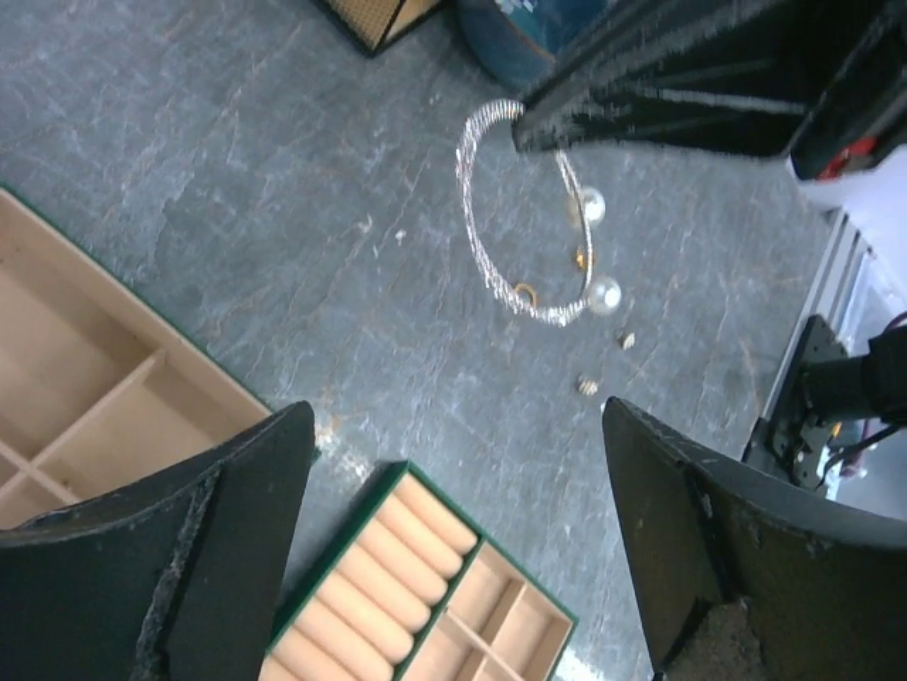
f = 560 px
How deep is the box @ <414, 596> relative to the fingertips, in the gripper's pointing direction?

~6 mm.

Depth reading at the pearl @ <603, 294>?

~456 mm.

lateral offset of the box @ <414, 596> from the gripper fingers?

Left 25 mm.

